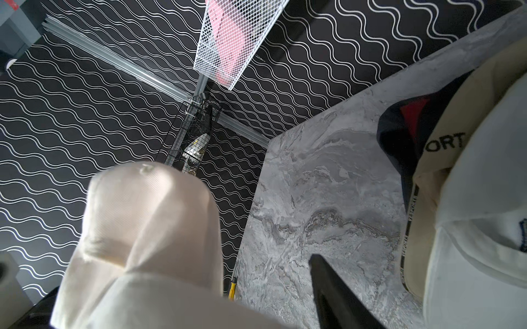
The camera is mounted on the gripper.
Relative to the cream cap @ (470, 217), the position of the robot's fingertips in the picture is lower.
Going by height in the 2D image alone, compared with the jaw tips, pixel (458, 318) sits lower.
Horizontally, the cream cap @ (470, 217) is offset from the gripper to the right.
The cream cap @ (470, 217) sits 13.5cm from the camera.
